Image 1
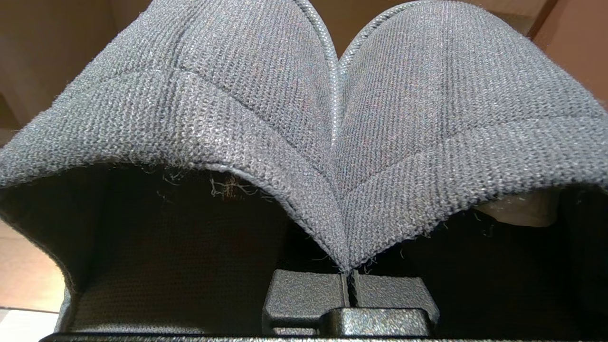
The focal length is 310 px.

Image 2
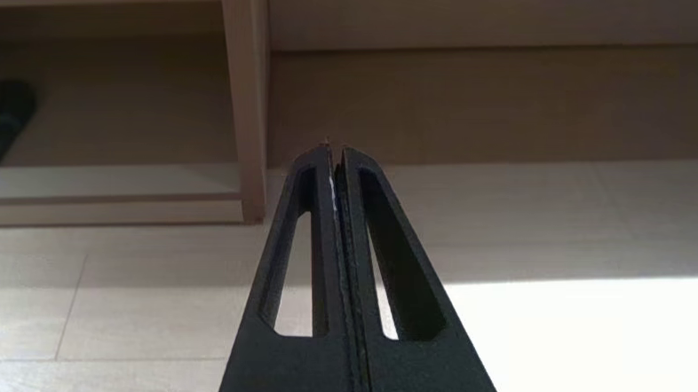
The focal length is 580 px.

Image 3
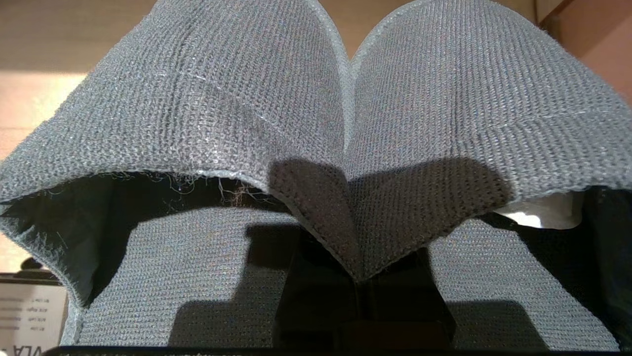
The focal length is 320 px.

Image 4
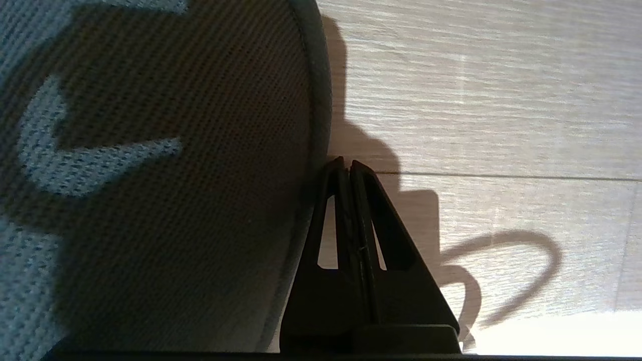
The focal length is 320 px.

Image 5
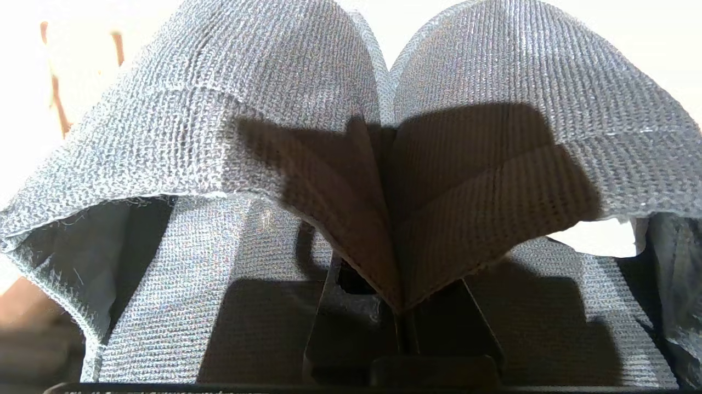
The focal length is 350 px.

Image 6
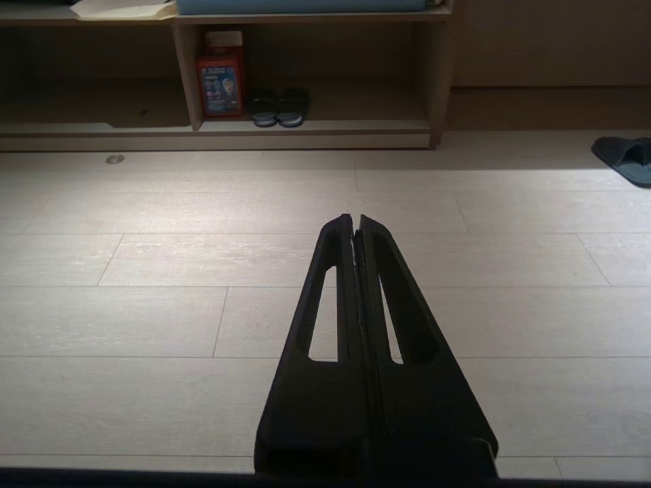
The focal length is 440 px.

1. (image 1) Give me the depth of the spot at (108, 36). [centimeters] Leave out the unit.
110.0
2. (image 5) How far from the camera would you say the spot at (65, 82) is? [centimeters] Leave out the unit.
42.2
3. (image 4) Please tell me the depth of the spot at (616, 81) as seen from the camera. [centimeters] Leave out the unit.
13.5
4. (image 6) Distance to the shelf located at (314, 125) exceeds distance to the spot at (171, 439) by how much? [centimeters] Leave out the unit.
74.3
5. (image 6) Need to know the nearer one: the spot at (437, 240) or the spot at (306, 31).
spot at (437, 240)
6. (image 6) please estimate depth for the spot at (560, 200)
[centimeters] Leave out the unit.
130.5
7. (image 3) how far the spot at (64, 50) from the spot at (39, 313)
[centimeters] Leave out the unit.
55.3
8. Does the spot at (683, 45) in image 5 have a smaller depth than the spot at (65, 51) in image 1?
yes
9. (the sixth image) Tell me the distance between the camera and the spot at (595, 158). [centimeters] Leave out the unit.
147.5
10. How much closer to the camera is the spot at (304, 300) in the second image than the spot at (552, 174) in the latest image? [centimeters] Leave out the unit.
60.0
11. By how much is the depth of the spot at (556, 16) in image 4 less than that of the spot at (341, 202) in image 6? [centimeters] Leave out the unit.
116.5
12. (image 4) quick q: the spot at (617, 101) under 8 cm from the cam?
no
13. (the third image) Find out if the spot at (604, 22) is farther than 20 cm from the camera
yes
